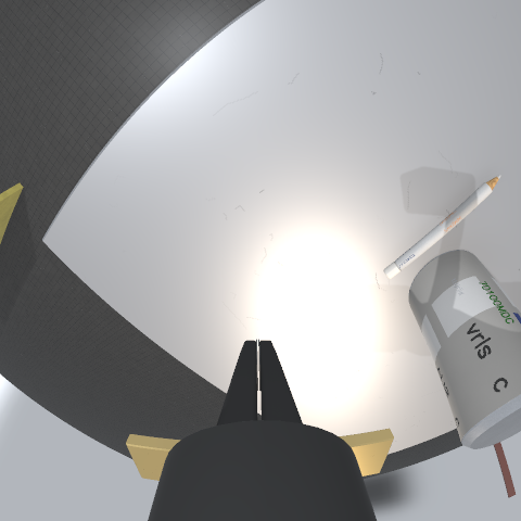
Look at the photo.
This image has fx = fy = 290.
Relative to the end effector, the pen seen at (x=442, y=228) falls on the right.
The straight-line distance between the gripper tips and the spot at (x=305, y=357) is four inches.
To line up with the spot at (x=397, y=187), the gripper must shift right.
In the photo, the can seen at (x=482, y=350) is found to the right of the gripper.
The along-axis distance from the fingertips to the spot at (x=303, y=314) works out to two inches.
Aligning the TCP with the spot at (x=303, y=314) requires a shift to the right.
